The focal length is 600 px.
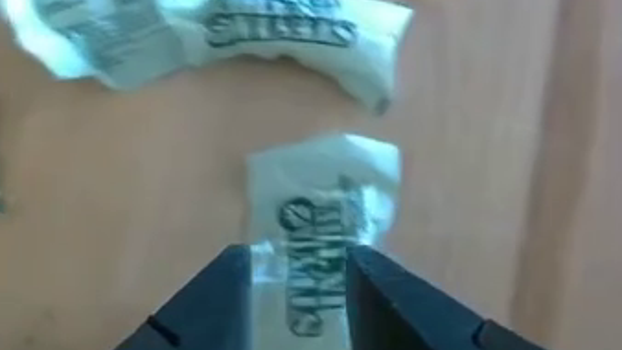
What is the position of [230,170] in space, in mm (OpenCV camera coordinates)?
(-19, -1, 136)

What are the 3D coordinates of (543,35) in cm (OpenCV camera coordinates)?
(5.5, -3.3, 14.7)

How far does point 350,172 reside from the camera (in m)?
0.135

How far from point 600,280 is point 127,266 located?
10.4 centimetres

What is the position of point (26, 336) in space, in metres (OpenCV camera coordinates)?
(-0.063, 0.035, 0.126)

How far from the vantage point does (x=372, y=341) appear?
97 mm

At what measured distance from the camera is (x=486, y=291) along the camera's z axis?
13.4 cm

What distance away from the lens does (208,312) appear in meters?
0.078

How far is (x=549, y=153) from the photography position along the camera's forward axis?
0.464 feet

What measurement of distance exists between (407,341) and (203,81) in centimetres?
8.2

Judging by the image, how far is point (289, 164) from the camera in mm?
135

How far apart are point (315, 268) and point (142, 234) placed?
0.040 metres

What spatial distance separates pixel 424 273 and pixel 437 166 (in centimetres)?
2.4

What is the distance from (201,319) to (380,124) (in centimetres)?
7.7

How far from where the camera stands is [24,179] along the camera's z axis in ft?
0.436

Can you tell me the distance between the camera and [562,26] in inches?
5.82

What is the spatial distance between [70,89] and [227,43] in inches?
1.57

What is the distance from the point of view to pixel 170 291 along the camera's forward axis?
0.130m
